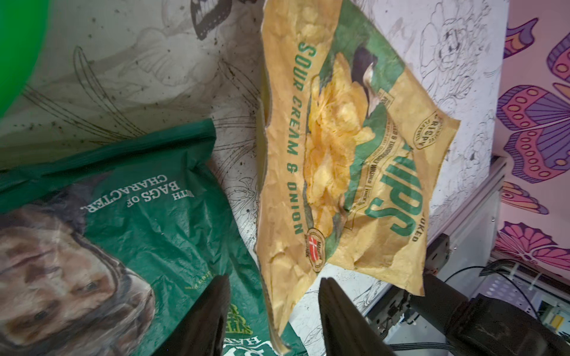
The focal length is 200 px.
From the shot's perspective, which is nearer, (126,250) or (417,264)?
(126,250)

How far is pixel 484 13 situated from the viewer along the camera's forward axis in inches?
9.31

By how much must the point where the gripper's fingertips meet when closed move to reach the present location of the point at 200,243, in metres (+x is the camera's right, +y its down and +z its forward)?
(-0.050, -0.008, 0.036)

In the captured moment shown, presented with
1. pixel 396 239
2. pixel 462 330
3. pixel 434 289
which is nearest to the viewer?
pixel 396 239

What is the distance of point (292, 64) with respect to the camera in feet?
0.364

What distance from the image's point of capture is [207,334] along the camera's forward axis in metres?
0.063

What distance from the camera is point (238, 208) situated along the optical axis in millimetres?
159

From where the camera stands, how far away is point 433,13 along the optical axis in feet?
0.647

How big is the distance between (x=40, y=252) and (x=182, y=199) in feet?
0.232

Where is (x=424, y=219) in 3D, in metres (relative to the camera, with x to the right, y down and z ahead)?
(0.142, 0.040, 0.190)

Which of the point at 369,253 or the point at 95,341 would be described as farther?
the point at 369,253

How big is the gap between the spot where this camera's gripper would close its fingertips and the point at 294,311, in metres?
0.163

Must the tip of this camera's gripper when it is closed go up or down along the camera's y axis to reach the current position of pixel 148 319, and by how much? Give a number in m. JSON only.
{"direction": "down", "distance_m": 0.041}

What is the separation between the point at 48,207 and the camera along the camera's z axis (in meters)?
0.099

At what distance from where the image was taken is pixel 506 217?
17.85 inches

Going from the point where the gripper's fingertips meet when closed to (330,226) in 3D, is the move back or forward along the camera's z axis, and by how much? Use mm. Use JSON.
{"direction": "forward", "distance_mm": 64}

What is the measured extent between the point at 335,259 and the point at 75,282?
19.1 cm

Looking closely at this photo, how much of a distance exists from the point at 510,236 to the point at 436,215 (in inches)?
13.07

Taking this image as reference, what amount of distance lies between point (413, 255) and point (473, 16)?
0.261 metres

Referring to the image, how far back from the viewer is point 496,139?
388 mm

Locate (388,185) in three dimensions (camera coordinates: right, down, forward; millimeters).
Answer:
(105, 10, 186)

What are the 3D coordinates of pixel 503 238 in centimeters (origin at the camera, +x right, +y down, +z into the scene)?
(55.2, 14.7, 48.5)

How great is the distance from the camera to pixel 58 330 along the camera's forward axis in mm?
113

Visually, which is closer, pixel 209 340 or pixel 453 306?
pixel 209 340

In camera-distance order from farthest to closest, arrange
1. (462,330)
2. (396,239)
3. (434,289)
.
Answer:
(434,289) → (462,330) → (396,239)

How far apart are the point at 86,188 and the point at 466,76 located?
394 mm

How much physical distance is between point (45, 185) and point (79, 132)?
1.12 inches
